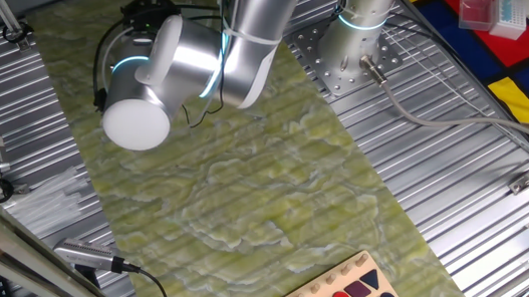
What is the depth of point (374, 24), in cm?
107.0
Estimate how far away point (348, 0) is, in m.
1.033
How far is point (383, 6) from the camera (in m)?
1.021
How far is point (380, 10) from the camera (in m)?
1.029
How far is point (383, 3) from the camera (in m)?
1.011
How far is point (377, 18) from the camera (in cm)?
105.2
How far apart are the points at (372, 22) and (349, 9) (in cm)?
6.3
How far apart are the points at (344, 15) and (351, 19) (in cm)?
2.0
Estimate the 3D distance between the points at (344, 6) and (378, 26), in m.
0.099
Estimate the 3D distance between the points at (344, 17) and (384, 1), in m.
0.102
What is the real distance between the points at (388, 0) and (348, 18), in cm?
9.7
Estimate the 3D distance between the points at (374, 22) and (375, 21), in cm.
0.3
